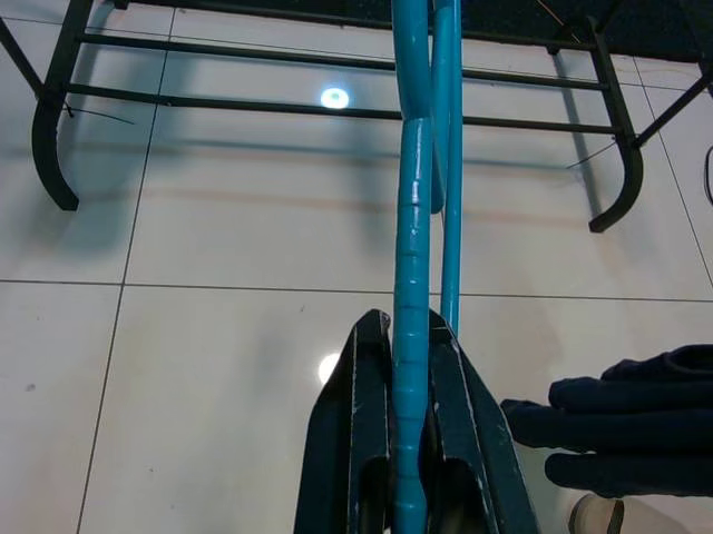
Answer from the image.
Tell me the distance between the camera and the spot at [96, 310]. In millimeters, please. 718 mm.
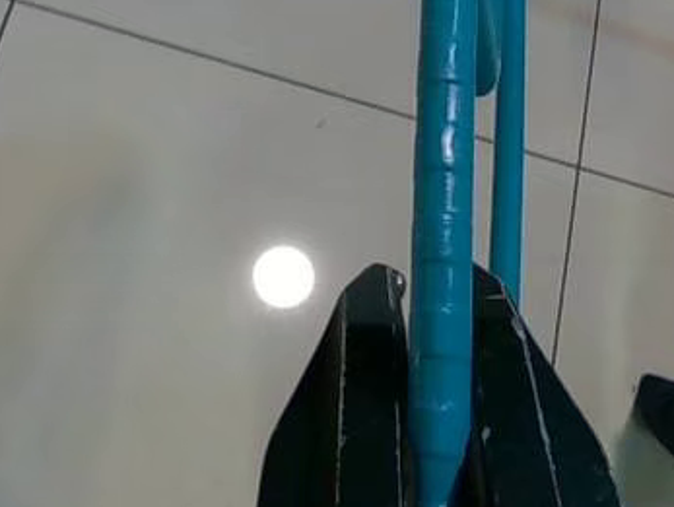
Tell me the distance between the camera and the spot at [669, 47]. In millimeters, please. 850 mm.
